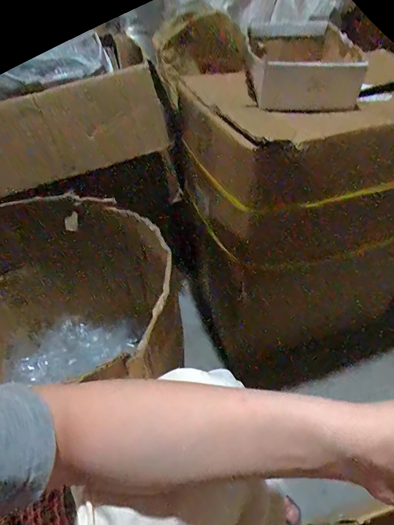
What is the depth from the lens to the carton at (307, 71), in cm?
65.2
